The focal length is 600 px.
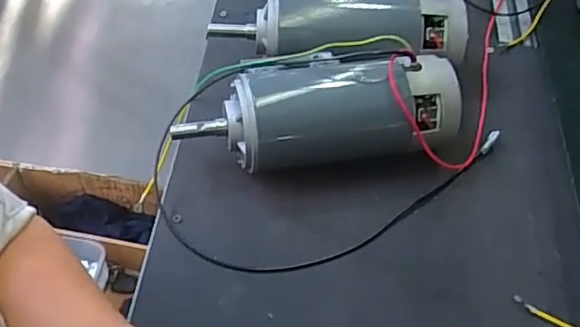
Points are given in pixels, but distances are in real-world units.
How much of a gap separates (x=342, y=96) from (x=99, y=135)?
4.258 ft

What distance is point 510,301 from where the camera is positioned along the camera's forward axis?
1.501ft

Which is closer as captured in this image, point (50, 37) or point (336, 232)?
point (336, 232)

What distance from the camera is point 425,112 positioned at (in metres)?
0.489

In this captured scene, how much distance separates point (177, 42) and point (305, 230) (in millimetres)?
1334

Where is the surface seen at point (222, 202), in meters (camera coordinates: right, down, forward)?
(-0.056, 0.033, 0.497)

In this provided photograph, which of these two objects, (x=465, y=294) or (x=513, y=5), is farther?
(x=513, y=5)

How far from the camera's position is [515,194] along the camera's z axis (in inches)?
20.53

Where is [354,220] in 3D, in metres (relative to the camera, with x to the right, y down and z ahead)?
(0.053, 0.047, 0.497)

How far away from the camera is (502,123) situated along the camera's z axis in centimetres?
56.2

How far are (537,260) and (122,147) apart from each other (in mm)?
1351

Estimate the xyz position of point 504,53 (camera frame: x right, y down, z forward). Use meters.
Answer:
(0.225, -0.115, 0.636)

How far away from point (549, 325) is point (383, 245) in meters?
0.133

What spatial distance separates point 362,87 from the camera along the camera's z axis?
1.607ft

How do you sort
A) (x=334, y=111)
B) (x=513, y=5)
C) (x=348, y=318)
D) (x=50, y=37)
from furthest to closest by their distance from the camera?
(x=50, y=37), (x=513, y=5), (x=334, y=111), (x=348, y=318)

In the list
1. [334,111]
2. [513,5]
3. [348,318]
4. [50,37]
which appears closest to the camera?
[348,318]

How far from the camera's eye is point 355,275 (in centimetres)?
46.6

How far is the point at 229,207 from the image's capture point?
49.5 centimetres

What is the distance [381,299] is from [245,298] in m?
0.103

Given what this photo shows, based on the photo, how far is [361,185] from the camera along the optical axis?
1.714ft

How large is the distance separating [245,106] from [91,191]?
0.574m

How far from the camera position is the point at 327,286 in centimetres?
45.9

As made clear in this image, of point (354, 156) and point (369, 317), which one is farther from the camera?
point (354, 156)
